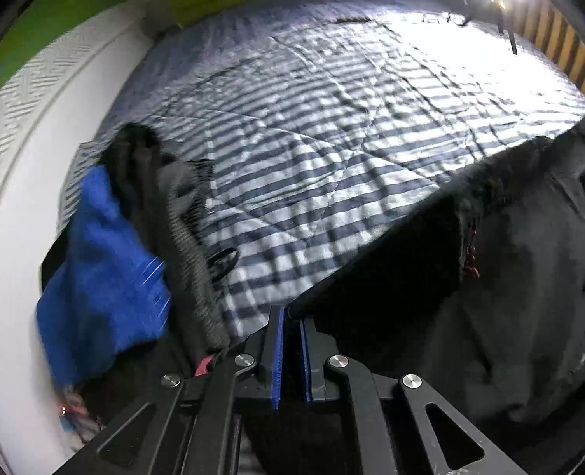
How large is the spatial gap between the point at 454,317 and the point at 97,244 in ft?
0.775

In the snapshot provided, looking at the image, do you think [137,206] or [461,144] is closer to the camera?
[137,206]

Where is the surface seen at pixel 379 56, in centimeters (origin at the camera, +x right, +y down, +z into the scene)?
(12.8, -26.8, 26.2)

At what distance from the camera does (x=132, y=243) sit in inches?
5.01

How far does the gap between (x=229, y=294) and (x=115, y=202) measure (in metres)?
0.121

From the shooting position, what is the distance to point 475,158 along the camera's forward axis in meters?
0.179

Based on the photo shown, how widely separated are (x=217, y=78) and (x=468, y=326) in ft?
1.573

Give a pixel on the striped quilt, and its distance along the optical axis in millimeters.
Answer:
(328, 160), 218 millimeters

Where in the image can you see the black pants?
[502,258]

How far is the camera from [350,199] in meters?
0.199

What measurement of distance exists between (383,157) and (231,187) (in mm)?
152

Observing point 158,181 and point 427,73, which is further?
point 427,73

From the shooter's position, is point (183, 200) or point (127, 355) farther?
point (183, 200)

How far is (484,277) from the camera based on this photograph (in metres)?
0.136

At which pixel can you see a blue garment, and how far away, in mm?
[102,266], 105 mm

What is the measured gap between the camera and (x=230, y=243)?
21.5 centimetres

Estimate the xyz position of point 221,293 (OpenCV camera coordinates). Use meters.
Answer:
(-0.062, 0.048, 0.200)

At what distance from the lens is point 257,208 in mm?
220

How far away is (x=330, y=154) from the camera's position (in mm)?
220

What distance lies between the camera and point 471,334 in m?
0.126
